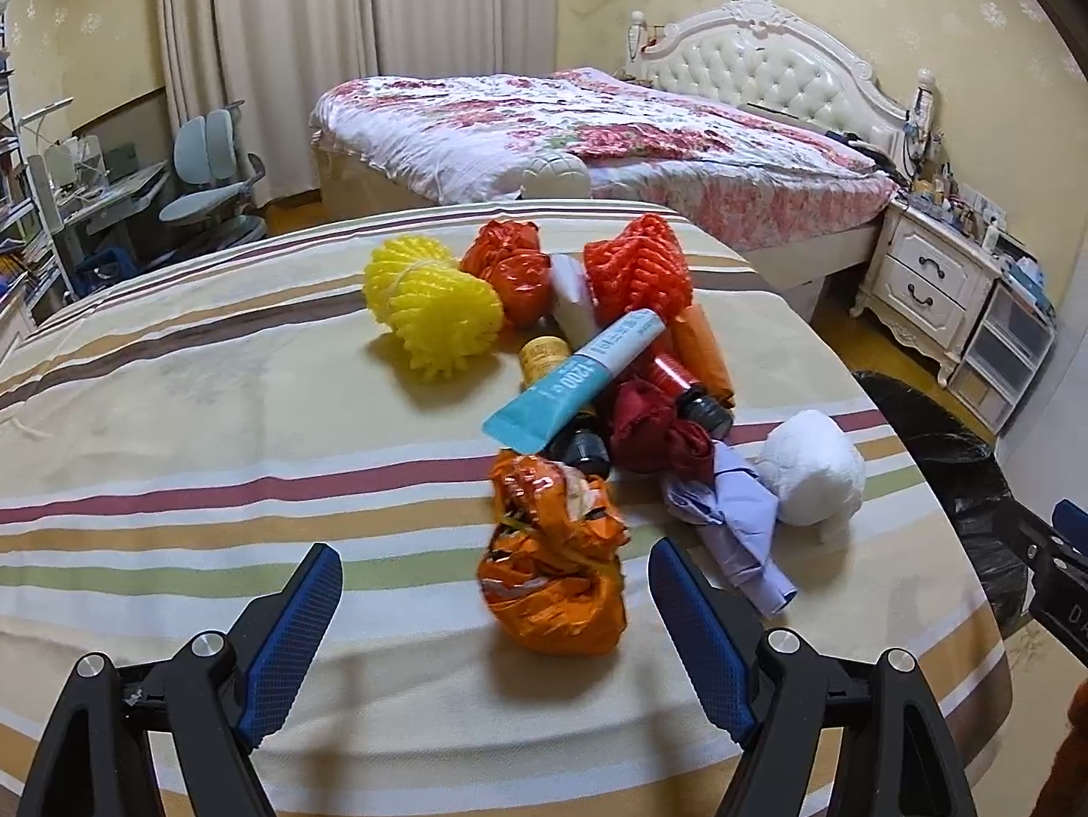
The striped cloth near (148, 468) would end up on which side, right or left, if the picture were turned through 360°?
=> left
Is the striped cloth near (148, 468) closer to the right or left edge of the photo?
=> left
